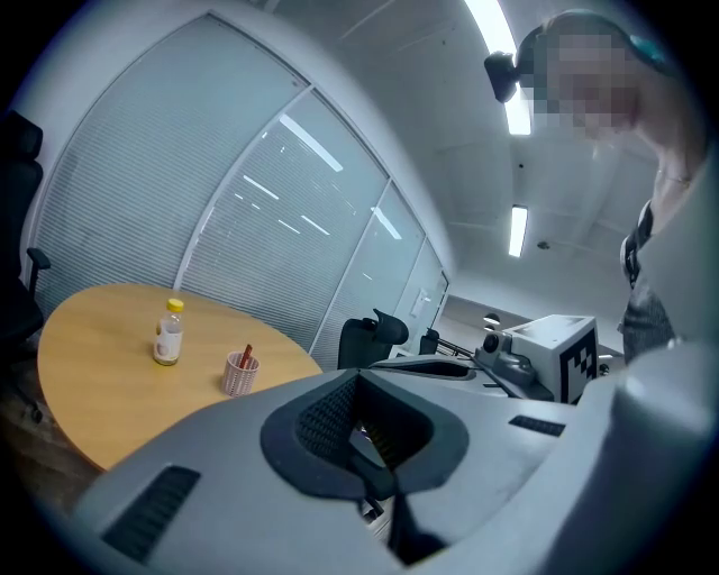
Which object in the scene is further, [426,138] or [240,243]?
[426,138]

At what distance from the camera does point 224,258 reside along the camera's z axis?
2.802 ft

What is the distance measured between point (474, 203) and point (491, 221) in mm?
578

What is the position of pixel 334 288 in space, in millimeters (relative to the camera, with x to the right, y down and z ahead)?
(-222, 3, 1487)

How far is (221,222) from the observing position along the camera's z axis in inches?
31.17

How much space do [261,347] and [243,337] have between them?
0.321ft

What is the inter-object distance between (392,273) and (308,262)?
3.604ft

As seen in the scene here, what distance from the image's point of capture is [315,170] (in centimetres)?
107.4

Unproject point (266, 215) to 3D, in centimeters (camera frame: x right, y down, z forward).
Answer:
(-59.3, -46.7, 96.1)

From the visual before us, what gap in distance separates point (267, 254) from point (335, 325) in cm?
89.7

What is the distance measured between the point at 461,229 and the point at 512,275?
1.715 meters

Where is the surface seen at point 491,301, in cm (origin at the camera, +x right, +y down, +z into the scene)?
(303.7, 31.9, 332.1)

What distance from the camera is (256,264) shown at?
39.50 inches

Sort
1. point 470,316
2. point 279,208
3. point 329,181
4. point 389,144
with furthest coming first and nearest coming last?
point 470,316
point 389,144
point 329,181
point 279,208

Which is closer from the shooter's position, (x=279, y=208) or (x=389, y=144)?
(x=279, y=208)

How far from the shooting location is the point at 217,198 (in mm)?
715

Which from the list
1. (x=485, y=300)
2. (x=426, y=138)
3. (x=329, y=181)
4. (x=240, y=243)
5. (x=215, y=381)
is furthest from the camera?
(x=485, y=300)

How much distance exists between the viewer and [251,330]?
30.10 inches

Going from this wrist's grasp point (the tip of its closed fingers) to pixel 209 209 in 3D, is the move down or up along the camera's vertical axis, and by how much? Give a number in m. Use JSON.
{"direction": "up", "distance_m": 0.485}

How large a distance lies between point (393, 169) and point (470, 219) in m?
2.400

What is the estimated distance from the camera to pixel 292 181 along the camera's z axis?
99.8 centimetres

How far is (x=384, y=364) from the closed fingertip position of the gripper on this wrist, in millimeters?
34

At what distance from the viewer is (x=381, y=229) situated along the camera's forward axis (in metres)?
1.694

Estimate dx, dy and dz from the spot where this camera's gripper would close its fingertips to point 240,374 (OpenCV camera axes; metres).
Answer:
(-0.299, 0.161, 0.231)

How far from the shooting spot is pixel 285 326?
126.0 cm

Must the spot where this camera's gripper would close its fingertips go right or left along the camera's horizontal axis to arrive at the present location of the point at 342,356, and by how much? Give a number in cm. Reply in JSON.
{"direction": "left", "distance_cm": 9.1}

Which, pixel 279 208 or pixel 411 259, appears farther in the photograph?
pixel 411 259
